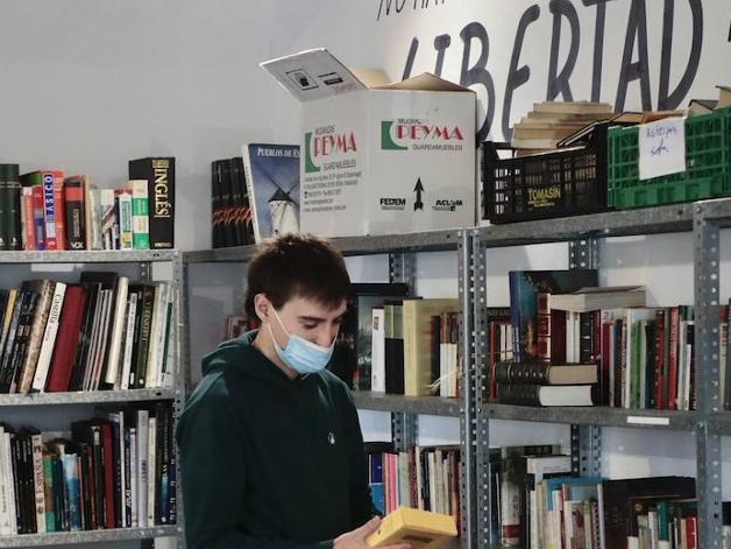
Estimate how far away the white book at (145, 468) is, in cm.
504.7
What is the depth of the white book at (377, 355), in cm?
435.5
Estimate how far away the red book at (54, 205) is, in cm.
491.0
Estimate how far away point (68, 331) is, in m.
4.926
